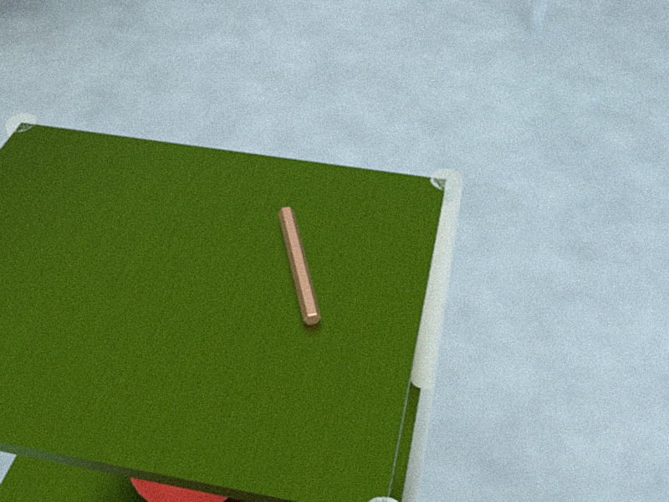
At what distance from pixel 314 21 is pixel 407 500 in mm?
940

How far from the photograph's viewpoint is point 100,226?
0.47 metres

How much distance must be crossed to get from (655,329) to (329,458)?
70.2 centimetres

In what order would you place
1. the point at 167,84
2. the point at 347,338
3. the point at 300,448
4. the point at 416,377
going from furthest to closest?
the point at 167,84, the point at 416,377, the point at 347,338, the point at 300,448

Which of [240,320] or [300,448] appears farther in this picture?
[240,320]

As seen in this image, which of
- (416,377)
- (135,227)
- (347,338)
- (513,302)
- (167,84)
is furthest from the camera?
(167,84)

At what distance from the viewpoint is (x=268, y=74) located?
133.5cm

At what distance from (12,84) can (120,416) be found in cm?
108.2

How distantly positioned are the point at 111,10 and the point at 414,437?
3.591 ft

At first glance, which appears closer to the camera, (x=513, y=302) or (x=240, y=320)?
(x=240, y=320)

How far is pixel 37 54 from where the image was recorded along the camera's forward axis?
54.34 inches

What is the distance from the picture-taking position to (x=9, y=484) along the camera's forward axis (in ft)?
1.93

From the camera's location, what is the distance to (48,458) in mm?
376

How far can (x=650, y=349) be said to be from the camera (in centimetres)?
93.8

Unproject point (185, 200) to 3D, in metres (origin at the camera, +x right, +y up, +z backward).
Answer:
(-0.090, 0.030, -0.489)

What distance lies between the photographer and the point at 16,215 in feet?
1.58

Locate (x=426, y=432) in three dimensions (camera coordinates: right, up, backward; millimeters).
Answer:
(78, -155, -695)

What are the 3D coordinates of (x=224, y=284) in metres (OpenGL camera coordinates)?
(-0.060, -0.018, -0.442)

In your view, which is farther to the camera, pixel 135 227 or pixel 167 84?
pixel 167 84

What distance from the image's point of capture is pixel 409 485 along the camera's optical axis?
75.5 cm

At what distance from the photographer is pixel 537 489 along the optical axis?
0.82 metres

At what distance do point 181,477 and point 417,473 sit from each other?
0.42 metres

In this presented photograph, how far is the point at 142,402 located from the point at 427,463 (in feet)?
1.67
